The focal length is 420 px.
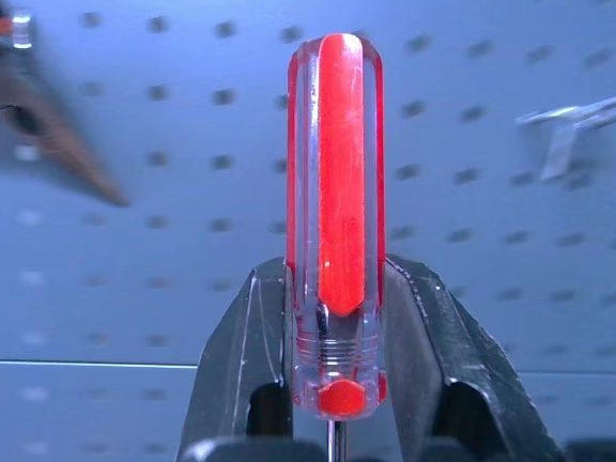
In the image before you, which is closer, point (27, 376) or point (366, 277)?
point (366, 277)

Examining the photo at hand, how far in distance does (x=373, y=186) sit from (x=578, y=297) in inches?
7.06

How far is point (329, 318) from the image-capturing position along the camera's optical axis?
0.095m

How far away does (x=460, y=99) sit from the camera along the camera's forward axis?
0.627 feet

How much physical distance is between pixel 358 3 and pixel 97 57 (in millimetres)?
113

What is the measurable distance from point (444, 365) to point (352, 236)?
3.6 cm

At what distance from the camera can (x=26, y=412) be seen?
21.0 cm

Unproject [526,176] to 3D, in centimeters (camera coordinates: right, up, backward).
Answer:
(10.4, 2.6, -20.2)

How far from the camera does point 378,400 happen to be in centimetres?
9.9

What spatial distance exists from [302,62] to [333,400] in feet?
0.260

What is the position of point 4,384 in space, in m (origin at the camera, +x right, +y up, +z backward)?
(-0.153, -0.078, -0.206)

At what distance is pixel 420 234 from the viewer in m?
0.204

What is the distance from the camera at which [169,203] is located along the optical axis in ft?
0.625

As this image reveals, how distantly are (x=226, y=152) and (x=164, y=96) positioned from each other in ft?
0.115

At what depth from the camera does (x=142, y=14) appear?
173 millimetres

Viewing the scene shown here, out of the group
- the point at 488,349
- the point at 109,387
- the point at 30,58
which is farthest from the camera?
the point at 109,387

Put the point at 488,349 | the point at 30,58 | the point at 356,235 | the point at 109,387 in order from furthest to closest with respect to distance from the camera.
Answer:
the point at 109,387, the point at 30,58, the point at 356,235, the point at 488,349

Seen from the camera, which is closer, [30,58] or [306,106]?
[306,106]

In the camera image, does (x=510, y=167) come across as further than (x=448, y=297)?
Yes

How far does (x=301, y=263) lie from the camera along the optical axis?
9.8cm

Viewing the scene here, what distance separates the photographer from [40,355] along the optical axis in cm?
20.5

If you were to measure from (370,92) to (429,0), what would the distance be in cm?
11.3

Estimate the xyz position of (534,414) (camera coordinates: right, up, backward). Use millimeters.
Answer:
(33, -27, -61)
